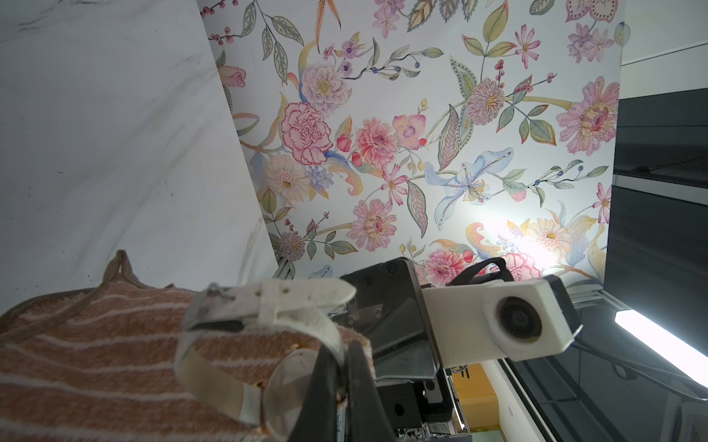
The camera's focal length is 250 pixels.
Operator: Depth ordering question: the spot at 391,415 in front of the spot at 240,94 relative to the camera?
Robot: yep
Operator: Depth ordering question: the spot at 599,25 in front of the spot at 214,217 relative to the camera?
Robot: nope
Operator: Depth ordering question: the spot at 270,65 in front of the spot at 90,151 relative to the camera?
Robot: nope
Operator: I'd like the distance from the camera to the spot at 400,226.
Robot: 72.1 centimetres
